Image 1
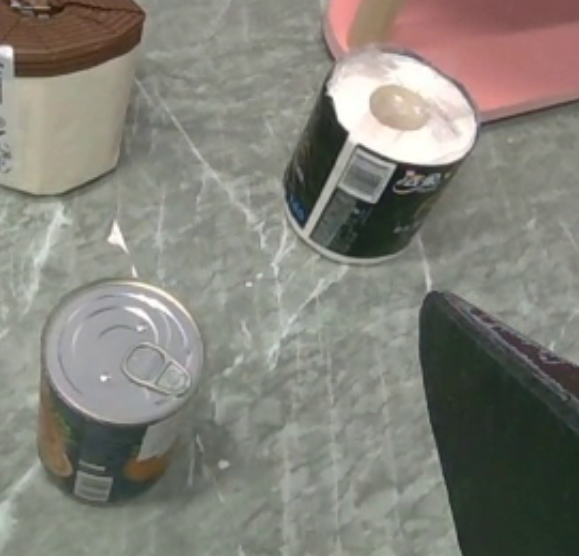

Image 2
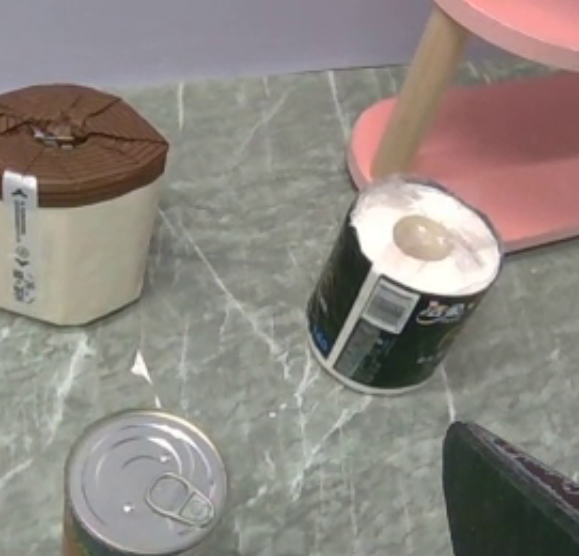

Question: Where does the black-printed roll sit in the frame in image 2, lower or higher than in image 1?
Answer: lower

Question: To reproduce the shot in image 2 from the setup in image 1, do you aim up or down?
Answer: up

